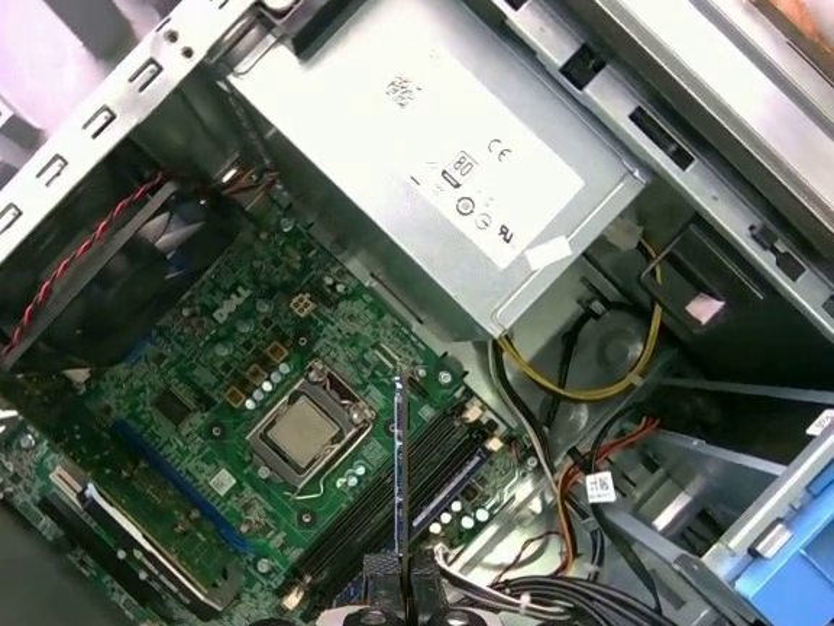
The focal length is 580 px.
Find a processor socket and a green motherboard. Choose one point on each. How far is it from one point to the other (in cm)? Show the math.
Processor socket: pixel (320, 419), depth ≈ 33.8 cm
Green motherboard: pixel (223, 457), depth ≈ 34.5 cm
Offset across the image ≈ 6.3 cm
Depth offset = 34.5 - 33.8 = 0.7 cm
Total distance = √(offset across the image² + depth offset²) = √(6.3² + 0.7²) = 6.3 cm
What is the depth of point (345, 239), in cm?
33.2
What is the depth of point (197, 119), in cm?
22.8
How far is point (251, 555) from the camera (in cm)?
34.4
